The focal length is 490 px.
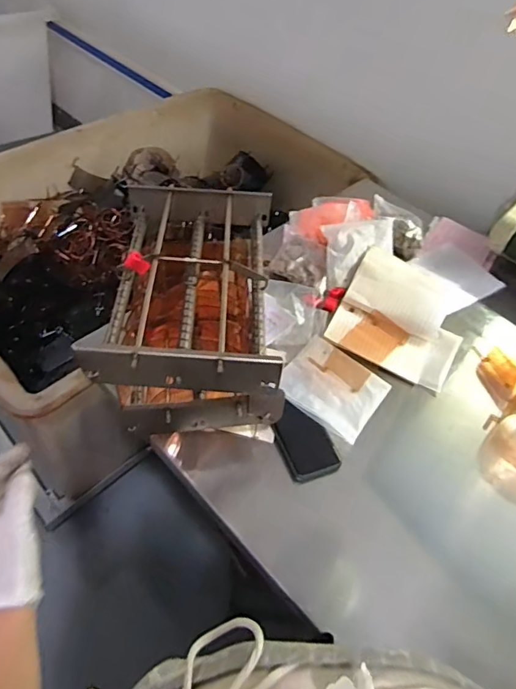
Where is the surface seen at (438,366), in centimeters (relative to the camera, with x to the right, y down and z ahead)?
(30.9, 3.4, 88.2)

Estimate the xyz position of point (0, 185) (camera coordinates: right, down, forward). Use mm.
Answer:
(-722, -446, 1275)

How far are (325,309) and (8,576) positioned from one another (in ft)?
2.166

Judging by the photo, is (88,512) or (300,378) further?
(88,512)

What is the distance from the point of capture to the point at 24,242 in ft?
4.163

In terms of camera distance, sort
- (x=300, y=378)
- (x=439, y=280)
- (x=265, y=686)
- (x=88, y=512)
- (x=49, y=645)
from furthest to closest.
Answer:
(x=88, y=512), (x=49, y=645), (x=439, y=280), (x=300, y=378), (x=265, y=686)

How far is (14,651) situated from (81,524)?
3.538 ft

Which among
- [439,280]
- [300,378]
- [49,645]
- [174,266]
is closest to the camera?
[174,266]

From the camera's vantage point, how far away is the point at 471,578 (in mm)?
1345

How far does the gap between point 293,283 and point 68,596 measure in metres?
0.954

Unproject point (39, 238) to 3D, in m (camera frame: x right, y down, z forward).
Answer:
(-0.600, -0.292, 1.273)

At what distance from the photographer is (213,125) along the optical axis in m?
1.678

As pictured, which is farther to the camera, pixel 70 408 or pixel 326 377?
pixel 70 408

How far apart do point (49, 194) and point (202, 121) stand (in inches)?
24.46

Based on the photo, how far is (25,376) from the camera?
4.090ft

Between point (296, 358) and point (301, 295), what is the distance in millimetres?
126

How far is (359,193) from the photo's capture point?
1.240 metres

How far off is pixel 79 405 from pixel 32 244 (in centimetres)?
52.9

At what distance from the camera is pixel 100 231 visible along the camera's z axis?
50.98 inches

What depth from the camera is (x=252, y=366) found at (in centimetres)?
50.4

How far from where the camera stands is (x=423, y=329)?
2.989 ft

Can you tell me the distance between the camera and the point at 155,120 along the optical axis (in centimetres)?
153.9

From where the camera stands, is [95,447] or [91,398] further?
[95,447]
